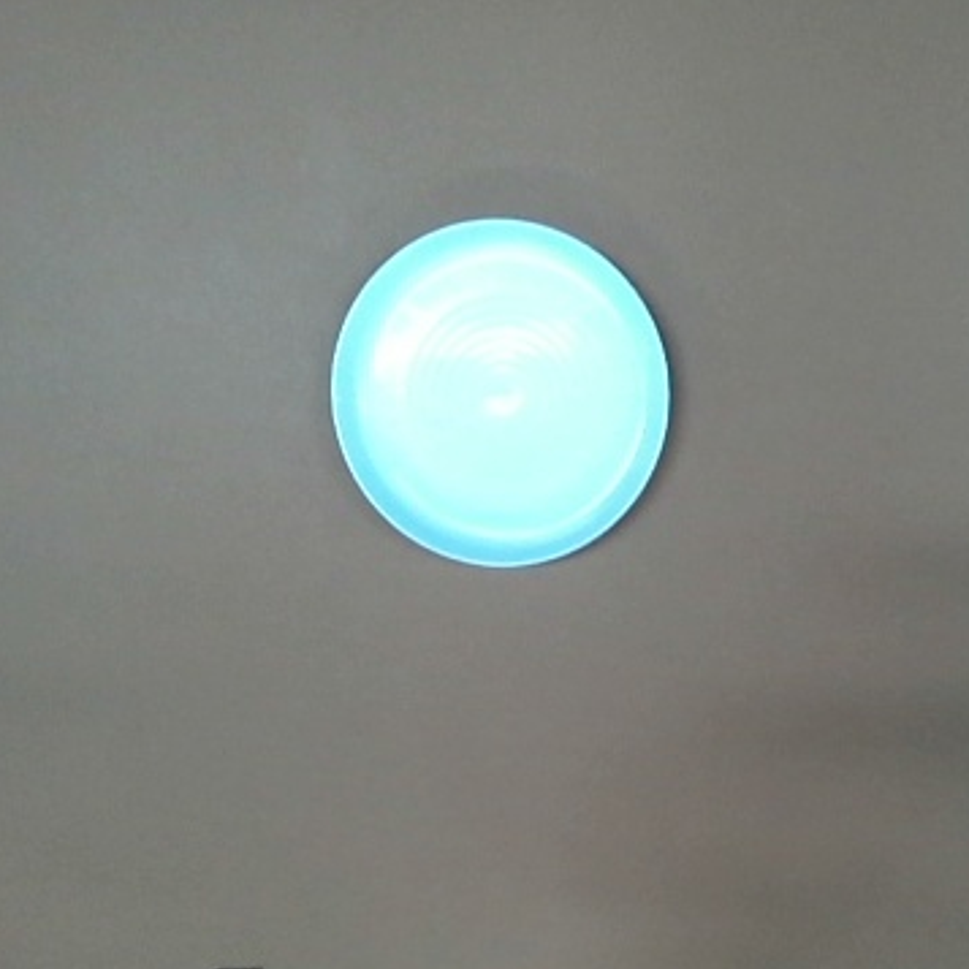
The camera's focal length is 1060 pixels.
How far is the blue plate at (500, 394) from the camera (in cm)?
57.0
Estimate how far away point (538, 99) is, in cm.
55.6
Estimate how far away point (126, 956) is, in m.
0.666
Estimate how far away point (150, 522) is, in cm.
60.9
